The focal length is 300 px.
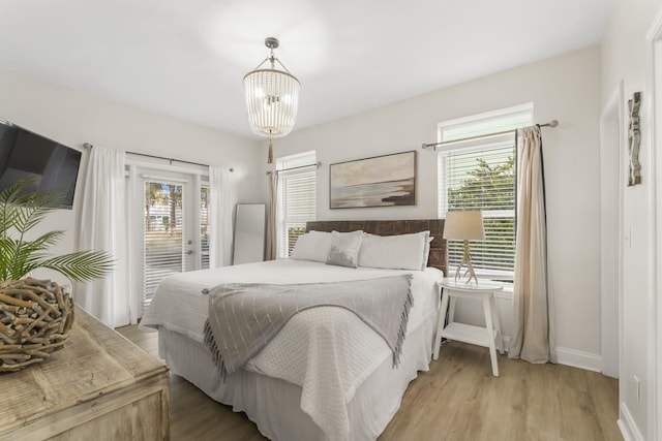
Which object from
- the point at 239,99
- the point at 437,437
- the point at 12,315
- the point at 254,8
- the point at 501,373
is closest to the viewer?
the point at 12,315

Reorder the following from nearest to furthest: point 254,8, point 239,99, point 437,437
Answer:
point 437,437
point 254,8
point 239,99

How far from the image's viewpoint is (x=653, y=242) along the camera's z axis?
1.37m

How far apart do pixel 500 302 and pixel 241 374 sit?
240 centimetres

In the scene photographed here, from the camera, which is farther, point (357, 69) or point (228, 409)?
point (357, 69)

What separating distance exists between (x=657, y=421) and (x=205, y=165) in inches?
190

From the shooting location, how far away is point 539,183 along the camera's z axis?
8.65 feet

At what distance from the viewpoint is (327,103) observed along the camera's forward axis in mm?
3664

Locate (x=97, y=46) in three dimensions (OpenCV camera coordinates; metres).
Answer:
(-1.91, -1.42, 2.49)

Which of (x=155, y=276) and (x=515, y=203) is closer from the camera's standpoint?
(x=515, y=203)

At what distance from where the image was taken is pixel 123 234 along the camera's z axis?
358cm

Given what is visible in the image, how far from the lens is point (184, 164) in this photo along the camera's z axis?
13.9 ft

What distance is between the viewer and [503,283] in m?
2.90

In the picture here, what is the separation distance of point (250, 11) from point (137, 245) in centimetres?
316

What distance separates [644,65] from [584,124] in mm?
1174

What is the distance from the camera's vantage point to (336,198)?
4129mm

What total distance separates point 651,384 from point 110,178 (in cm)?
465

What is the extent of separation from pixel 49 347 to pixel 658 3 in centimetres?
258

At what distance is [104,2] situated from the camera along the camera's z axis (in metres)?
2.01

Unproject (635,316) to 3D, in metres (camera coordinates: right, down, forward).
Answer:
(1.63, 0.51, 1.62)

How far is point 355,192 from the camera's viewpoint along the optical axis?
12.9 ft

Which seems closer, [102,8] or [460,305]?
[102,8]

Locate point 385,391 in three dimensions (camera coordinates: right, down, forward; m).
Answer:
(0.33, 1.04, 1.83)
